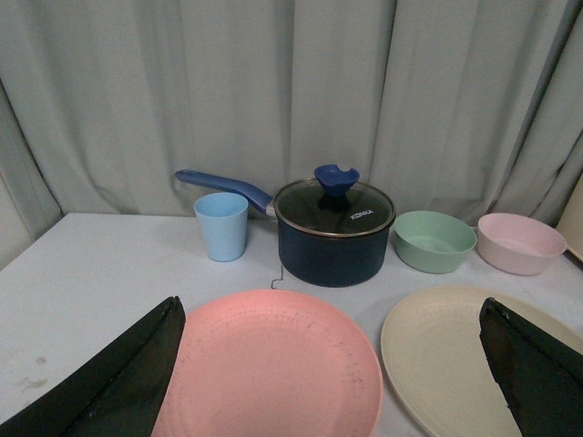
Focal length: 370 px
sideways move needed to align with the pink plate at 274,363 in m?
left: 0.026
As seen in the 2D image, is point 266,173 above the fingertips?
yes
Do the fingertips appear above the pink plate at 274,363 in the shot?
yes
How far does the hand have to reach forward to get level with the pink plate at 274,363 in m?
0.184
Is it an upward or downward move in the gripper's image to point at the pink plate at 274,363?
down
